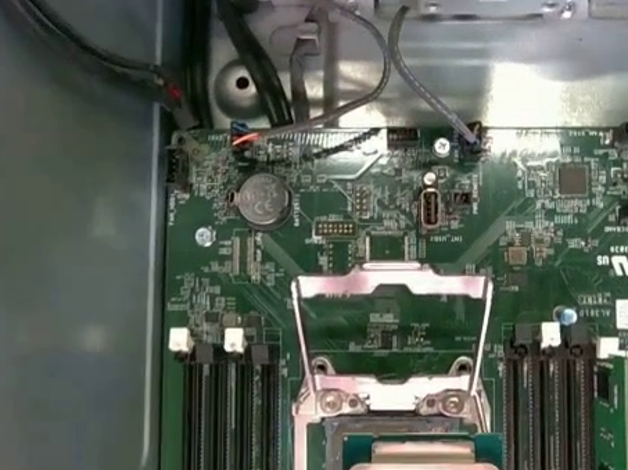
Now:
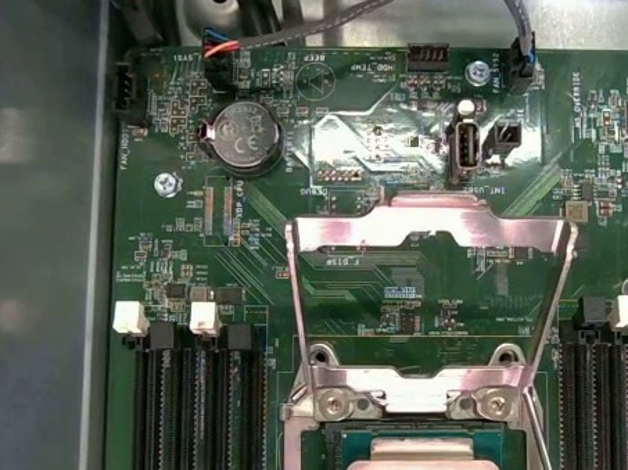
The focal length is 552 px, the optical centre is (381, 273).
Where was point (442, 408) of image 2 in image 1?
[412, 406]
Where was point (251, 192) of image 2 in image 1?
[268, 241]
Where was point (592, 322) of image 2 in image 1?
[522, 342]
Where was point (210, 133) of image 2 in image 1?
[236, 199]
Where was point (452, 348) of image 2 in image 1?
[421, 360]
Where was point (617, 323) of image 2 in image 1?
[542, 343]
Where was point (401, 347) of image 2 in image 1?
[382, 359]
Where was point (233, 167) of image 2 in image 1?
[254, 223]
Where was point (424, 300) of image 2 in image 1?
[400, 323]
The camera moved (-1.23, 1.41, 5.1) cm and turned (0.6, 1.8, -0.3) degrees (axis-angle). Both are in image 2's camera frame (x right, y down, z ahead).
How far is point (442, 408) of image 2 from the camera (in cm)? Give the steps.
Match in image 1: (412, 406)
Lens distortion: small
With the camera's turn undone = (412, 406) rotated by (-0.6, -1.8, 0.3) degrees = (394, 412)
Parallax in x = 394 - 442 = -48 px
Pixels from centre = 394 - 381 = 13 px
Depth = (focal length * move right - pixels from centre * move ahead) / parallax = (552 * (-1.23) - 13 * 5.1) / (-48) = (-678.96 - 66.3) / (-48) = -745.26 / (-48) = 15.5 cm
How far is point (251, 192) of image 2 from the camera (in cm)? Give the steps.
Match in image 1: (268, 241)
Lens distortion: small
With the camera's turn undone = (268, 241) rotated by (-0.6, -1.8, 0.3) degrees = (250, 246)
Parallax in y = 246 - 192 = 54 px
Pixels from centre = 246 - 273 = -27 px
Depth = (focal length * move down - pixels from centre * move ahead) / parallax = (552 * 1.41 - (-27) * 5.1) / 54 = (778.32 - (-137.7)) / 54 = 916.02 / 54 = 17.0 cm
